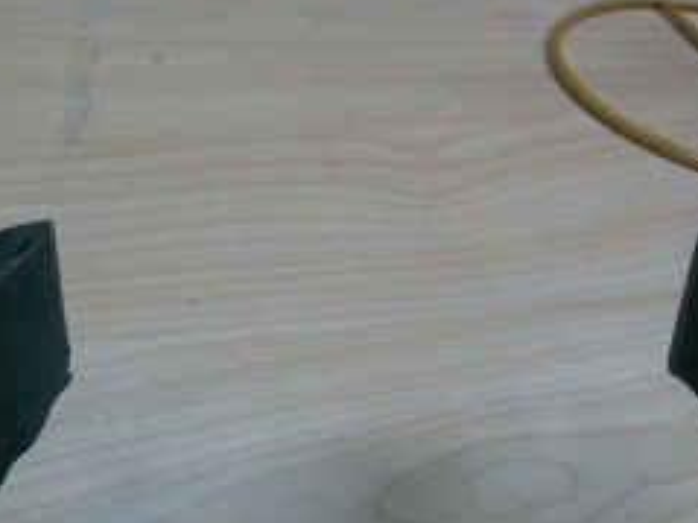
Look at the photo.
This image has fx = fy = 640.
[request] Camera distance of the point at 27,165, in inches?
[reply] Around 8.0 inches.
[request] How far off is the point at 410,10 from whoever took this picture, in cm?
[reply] Its depth is about 31.4 centimetres.
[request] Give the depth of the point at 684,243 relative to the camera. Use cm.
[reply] Maybe 20.4 centimetres.
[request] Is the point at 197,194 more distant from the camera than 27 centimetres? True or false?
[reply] false
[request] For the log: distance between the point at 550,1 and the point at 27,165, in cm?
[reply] They're about 27.2 centimetres apart.
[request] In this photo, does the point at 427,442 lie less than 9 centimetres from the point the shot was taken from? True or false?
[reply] false
